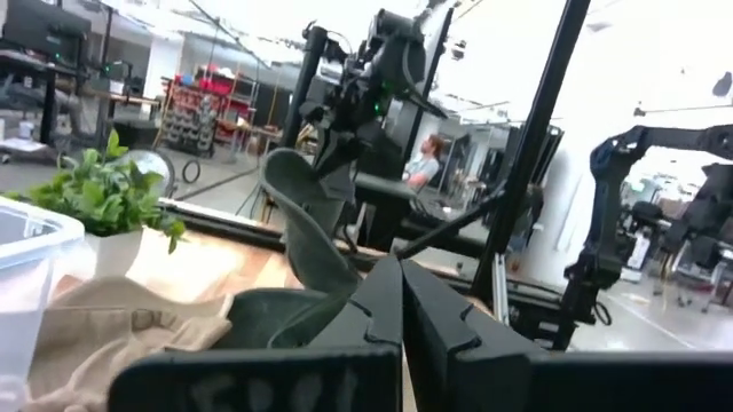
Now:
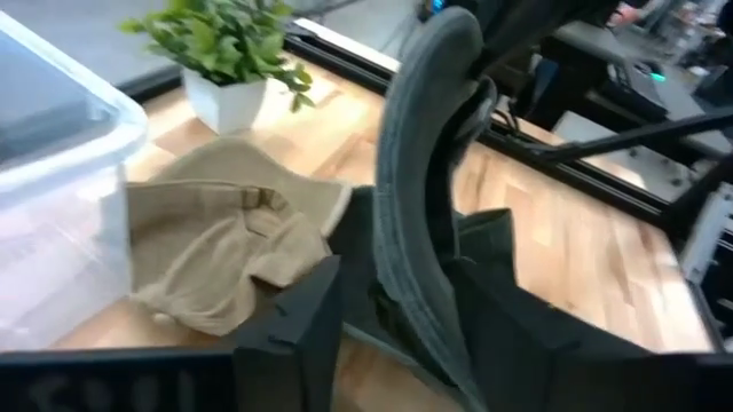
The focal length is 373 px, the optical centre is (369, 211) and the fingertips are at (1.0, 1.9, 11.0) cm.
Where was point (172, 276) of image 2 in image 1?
[76, 379]
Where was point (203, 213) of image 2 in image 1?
[95, 335]
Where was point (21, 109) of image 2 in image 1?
out of view
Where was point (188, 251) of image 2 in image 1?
[86, 363]
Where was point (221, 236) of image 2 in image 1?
[115, 352]
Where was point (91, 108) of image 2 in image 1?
[26, 229]
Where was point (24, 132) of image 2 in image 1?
out of view
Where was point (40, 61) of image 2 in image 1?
out of view
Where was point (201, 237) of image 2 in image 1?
[95, 353]
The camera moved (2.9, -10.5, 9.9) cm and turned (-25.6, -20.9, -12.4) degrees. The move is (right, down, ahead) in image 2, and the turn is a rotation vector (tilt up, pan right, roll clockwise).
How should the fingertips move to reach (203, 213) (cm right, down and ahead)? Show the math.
Same point in image 1: (95, 335)
Lens distortion: small
Without the rotation = (95, 335) rotated by (25.6, 20.9, 12.4) degrees = (269, 120)
Shift in y = 120 − 213 = -93 px
Pixels from centre = 120 − 211 = -91 px
Depth = (focal length × move down − pixels from centre × move ahead) ÷ shift = (373 × (-10.5) − (-91) × 9.9) ÷ (-93) = (-3916.5 − (-900.9)) ÷ (-93) = -3015.6 ÷ (-93) = 32.4 cm
Right of the camera = (x − centre x) × depth ÷ focal length = (203 − 369) × 32.4 ÷ 373 = -14.4 cm
Down from the camera = (y − centre y) × depth ÷ focal length = (213 − 211) × 32.4 ÷ 373 = 0.2 cm
Offset = (right, down, depth) − fingertips = (-14.4, 0.2, 32.4) − (1.0, 1.9, 11.0) = (-15.4, -1.7, 21.4) cm
Between the fingers? no
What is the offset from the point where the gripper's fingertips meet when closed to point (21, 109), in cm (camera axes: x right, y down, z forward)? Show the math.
Same point in image 1: out of view, so can't triangulate
Depth by eye ≈ 22.1 cm
Right of the camera ≈ -20.9 cm
Down from the camera ≈ -6.2 cm
Offset = (right, down, depth) − fingertips = (-20.9, -6.2, 22.1) − (1.0, 1.9, 11.0) = (-21.9, -8.1, 11.1) cm
Between the fingers? no
